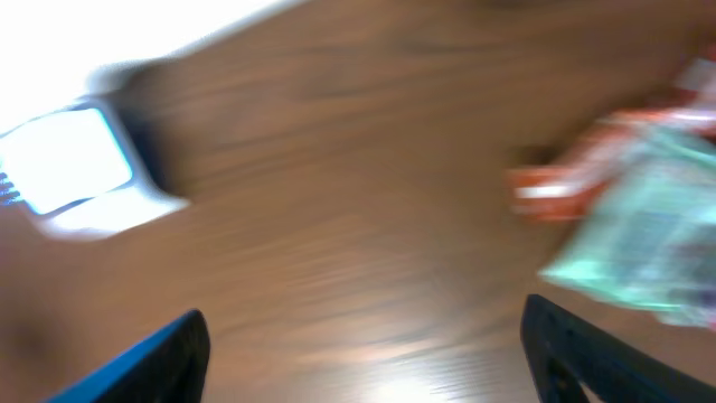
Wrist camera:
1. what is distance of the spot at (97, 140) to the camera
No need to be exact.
34 centimetres
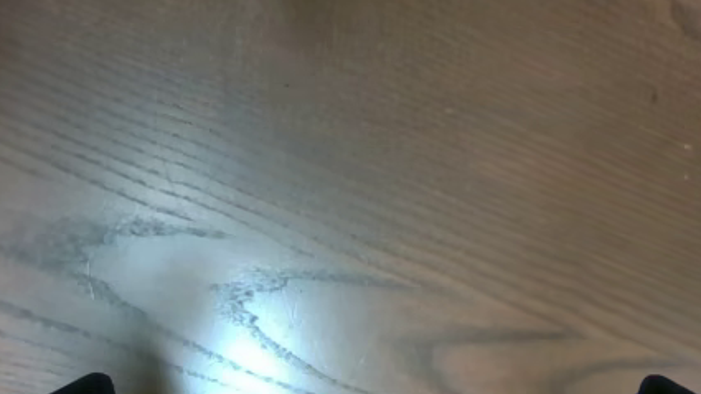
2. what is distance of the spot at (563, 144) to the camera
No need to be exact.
29 centimetres
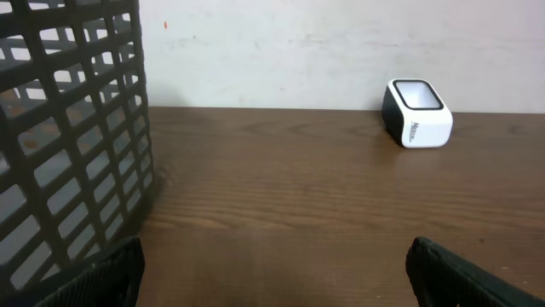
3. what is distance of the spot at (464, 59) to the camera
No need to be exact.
56 centimetres
